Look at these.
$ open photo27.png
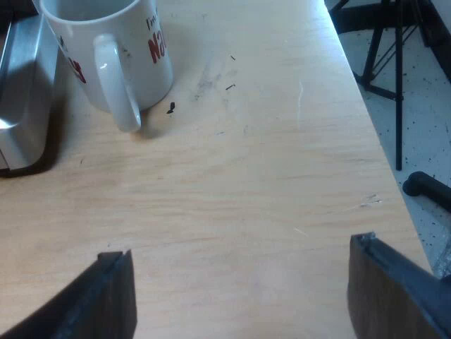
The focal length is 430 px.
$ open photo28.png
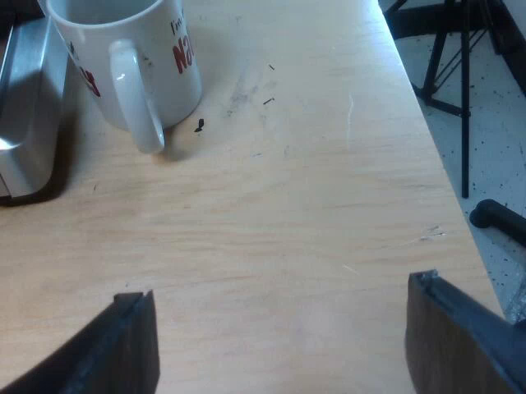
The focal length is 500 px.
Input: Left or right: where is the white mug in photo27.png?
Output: left
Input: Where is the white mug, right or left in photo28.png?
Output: left
